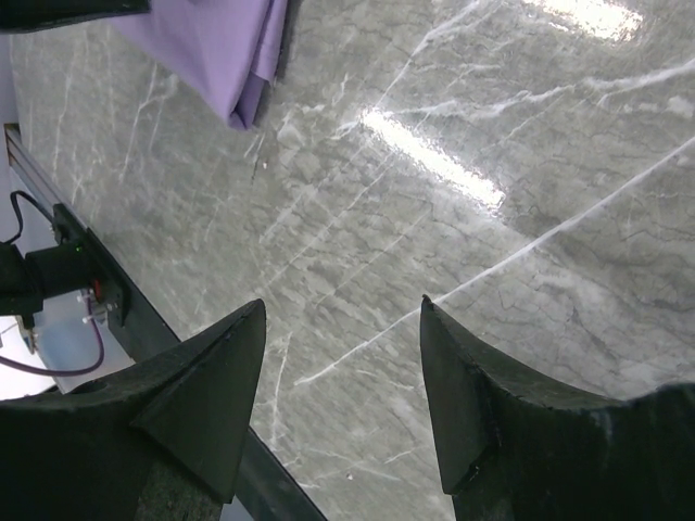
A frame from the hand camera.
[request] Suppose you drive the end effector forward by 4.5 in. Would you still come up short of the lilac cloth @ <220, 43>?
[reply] Yes
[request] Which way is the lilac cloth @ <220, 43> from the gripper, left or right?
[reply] Left
